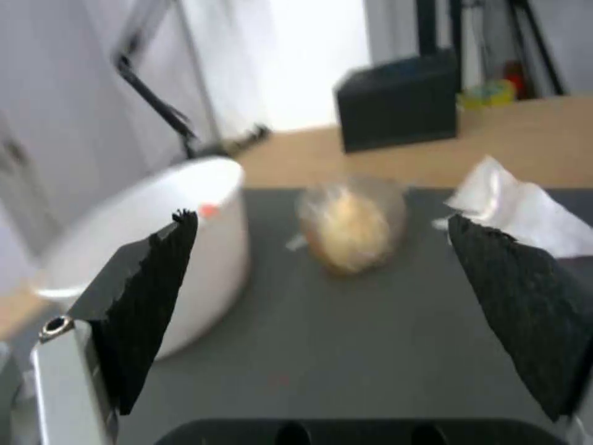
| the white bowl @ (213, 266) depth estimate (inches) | 11.8 |
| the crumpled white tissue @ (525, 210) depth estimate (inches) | 10.9 |
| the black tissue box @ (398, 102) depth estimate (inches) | 20.1 |
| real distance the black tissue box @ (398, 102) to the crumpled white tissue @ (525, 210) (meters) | 0.277 |
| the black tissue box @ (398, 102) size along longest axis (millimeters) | 194 |
